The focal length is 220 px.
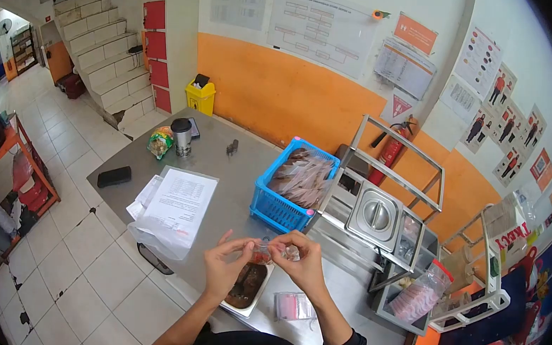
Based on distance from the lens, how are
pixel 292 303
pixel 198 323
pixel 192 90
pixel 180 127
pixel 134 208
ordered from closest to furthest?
pixel 198 323
pixel 292 303
pixel 134 208
pixel 180 127
pixel 192 90

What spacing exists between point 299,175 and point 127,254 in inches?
52.73

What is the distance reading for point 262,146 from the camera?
102.6cm

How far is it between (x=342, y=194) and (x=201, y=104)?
1805 millimetres

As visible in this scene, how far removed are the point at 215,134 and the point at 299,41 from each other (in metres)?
1.14

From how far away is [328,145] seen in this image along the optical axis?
1.80 metres

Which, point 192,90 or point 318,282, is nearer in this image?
point 318,282

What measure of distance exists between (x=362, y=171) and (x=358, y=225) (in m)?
1.06

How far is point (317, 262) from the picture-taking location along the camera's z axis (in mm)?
329

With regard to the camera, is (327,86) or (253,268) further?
(327,86)

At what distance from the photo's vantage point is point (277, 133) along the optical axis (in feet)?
7.09

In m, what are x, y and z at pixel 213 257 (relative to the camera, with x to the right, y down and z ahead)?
(-0.099, 0.137, 0.322)

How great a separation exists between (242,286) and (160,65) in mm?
2137

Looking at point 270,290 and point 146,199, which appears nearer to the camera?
point 270,290

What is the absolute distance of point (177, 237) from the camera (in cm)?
61.5

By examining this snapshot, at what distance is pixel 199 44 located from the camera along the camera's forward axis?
6.567 ft

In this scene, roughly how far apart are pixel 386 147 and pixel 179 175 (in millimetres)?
1462

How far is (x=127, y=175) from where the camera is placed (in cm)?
74.3

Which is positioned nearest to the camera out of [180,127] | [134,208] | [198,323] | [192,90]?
[198,323]

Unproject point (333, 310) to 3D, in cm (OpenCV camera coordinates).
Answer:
(10.8, 23.6, 31.3)

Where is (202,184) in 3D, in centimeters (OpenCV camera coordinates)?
(-28.2, 4.5, 80.5)

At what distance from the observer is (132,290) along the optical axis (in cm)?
103.2

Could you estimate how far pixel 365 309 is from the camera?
24.01 inches
